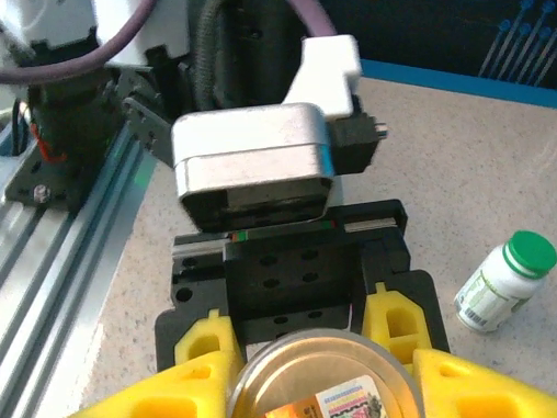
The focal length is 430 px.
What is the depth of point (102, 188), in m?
0.450
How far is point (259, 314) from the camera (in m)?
0.188
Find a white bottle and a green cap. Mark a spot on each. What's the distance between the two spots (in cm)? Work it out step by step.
White bottle: pixel (513, 271), depth: about 34.7 cm
Green cap: pixel (533, 252), depth: about 34.4 cm
Gap in the image plane: about 2.1 cm
Depth gap = 34.7 - 34.4 = 0.3 cm
Straight-line distance = sqrt(gap in the image plane^2 + depth gap^2) = sqrt(2.1^2 + 0.3^2) = 2.1 cm
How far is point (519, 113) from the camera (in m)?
0.695
